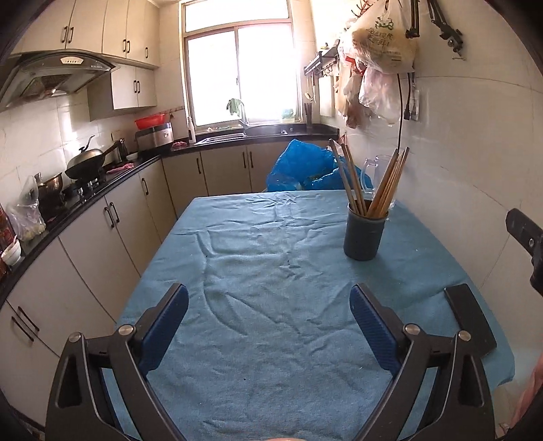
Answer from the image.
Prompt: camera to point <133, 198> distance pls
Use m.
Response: ~1.147 m.

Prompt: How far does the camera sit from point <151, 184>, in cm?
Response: ~138.7 cm.

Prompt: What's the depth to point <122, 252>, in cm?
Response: ~101.2 cm.

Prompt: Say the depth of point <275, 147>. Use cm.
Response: ~151.2 cm.

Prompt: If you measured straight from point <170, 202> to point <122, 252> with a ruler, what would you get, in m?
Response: ~0.790 m.

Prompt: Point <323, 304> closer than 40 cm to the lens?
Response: Yes.

